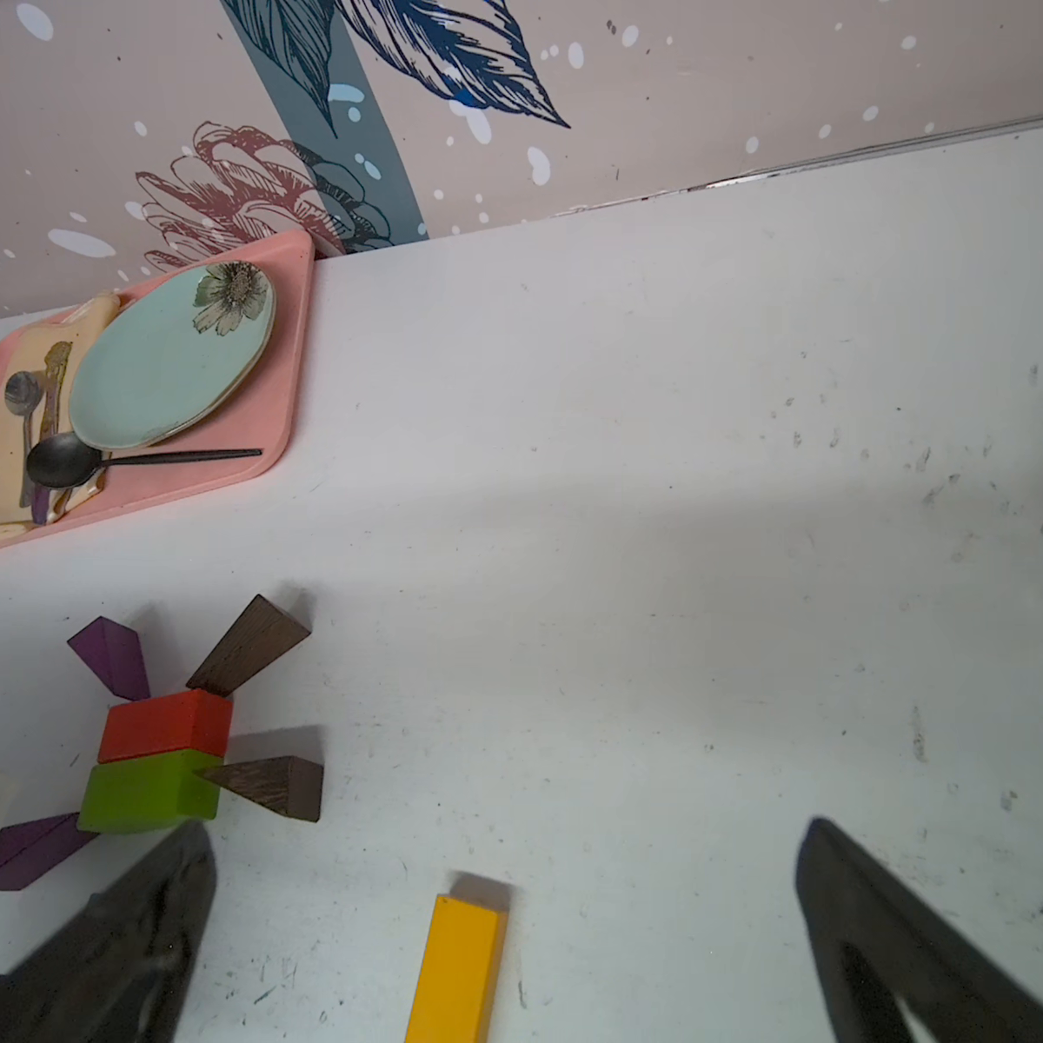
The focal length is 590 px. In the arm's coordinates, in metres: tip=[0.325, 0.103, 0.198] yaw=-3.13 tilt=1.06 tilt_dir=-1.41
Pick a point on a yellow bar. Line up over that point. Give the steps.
Yellow bar: at (467, 928)
Going straight down, the gripper lands at: (622, 896)
Error right in the picture ~ -0.064 m
Error up in the picture ~ -0.011 m
Picture right, in the arm's axes = (cos(yaw), sin(yaw)) = (cos(-3.13), sin(-3.13)) = (-1.000, -0.012)
Picture up, in the arm's axes = (-sin(yaw), cos(yaw)) = (0.012, -1.000)
Move = error right * picture right + error up * picture up = -0.064 * (-1.000, -0.012) + (-0.011) * (0.012, -1.000) = (0.064, 0.012) m
New position = tip + move = (0.325, 0.103) + (0.064, 0.012) = (0.389, 0.115) m
Length of the move = sqrt(0.064**2 + 0.012**2) = 0.065 m
Lined up before moving (within 0.02 m)? 0.065 >= 0.02, so no
